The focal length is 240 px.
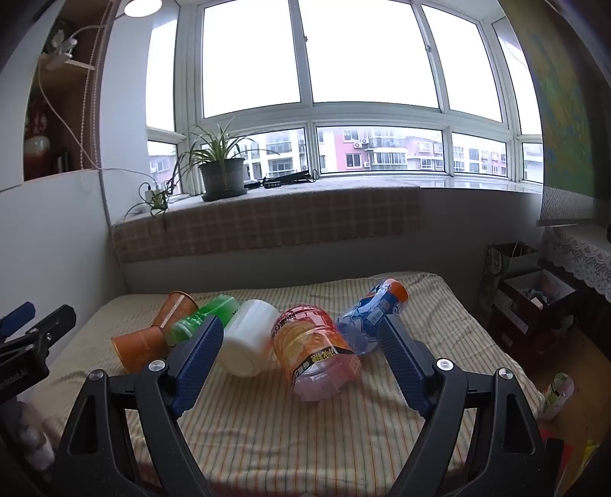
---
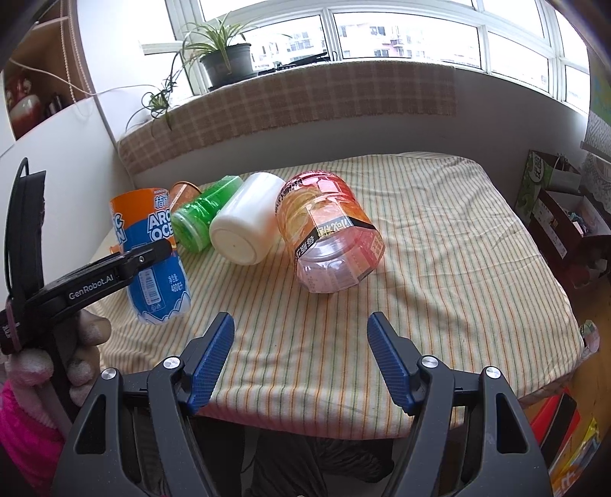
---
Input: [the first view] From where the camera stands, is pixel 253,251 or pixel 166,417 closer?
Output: pixel 166,417
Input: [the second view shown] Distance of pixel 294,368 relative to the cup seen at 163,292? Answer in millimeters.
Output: 133
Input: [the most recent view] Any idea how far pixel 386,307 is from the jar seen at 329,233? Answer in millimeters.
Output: 90
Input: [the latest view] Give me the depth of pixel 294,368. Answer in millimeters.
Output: 178
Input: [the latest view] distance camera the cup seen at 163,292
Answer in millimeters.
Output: 188
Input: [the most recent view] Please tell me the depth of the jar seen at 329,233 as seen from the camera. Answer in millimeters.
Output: 169
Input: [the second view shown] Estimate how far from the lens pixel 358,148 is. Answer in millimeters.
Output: 496
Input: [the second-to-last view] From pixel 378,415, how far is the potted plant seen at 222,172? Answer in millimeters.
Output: 683
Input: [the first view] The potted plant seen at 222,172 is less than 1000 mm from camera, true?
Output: yes
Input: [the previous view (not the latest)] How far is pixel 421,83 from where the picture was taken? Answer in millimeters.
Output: 1089
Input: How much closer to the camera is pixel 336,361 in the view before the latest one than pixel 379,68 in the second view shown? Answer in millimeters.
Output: 136
